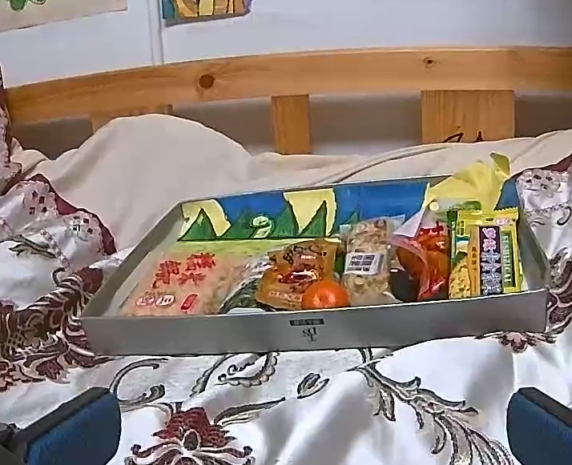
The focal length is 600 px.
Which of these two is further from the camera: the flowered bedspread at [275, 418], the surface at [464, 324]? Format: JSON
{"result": "surface at [464, 324]"}
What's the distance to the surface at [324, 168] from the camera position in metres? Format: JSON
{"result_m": 0.711}
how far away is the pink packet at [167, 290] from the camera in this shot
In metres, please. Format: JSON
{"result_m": 0.479}
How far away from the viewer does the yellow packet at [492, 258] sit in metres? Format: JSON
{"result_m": 0.420}
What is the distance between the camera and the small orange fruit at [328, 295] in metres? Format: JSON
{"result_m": 0.433}
